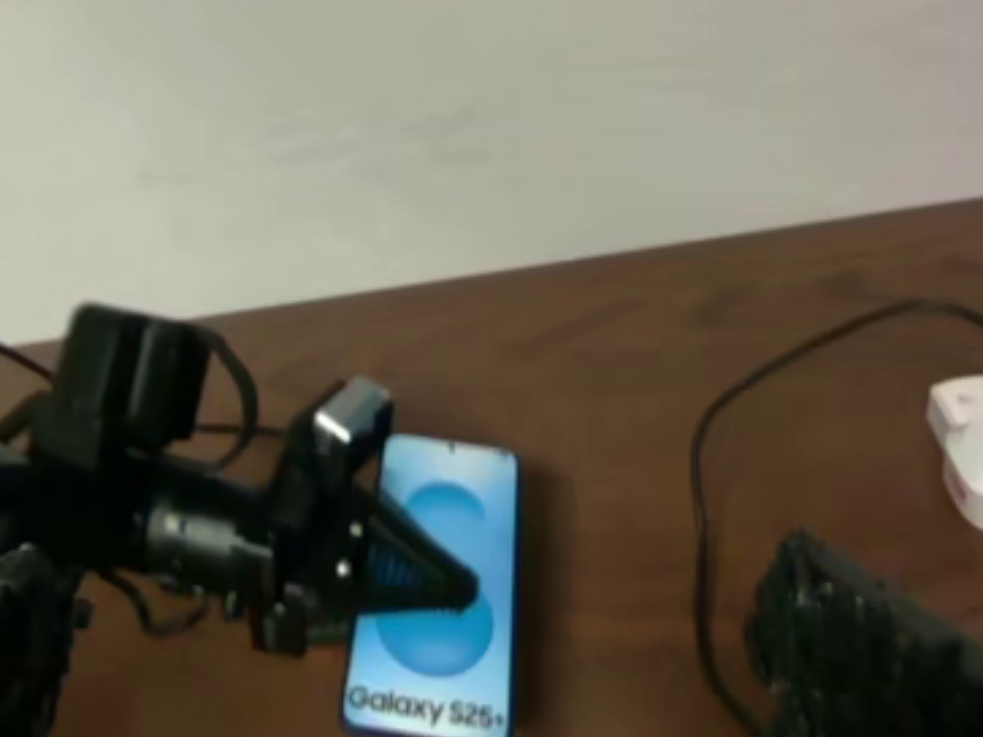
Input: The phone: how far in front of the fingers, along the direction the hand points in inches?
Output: Roughly 9.0 inches
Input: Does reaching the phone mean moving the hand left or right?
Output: Right
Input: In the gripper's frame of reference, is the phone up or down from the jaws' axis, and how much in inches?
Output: 9.4 inches down
